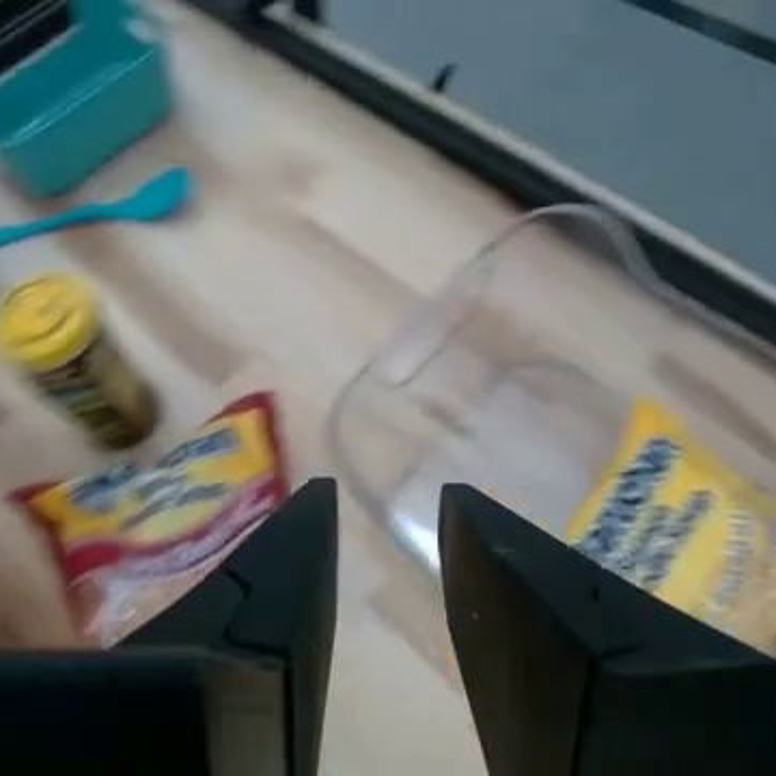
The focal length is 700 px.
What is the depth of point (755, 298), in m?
0.390
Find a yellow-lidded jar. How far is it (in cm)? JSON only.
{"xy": [50, 335], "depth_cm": 31.7}
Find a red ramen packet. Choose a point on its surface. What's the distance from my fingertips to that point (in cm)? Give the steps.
Where the fingertips would meet: pixel (391, 510), depth ≈ 10.9 cm
Red ramen packet: pixel (145, 524), depth ≈ 32.3 cm
Forward = object depth - fingertip depth = 32.3 - 10.9 = 21.4 cm
Right of the fingertips ≈ -9.3 cm
Down from the fingertips ≈ 4.3 cm
Distance = √(forward² + right² + down²) = √(21.4² + (-9.3)² + 4.3²) = 23.7 cm
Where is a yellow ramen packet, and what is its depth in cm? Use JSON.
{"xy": [677, 524], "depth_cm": 29.4}
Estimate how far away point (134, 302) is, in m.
0.457
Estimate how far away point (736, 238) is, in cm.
144.6
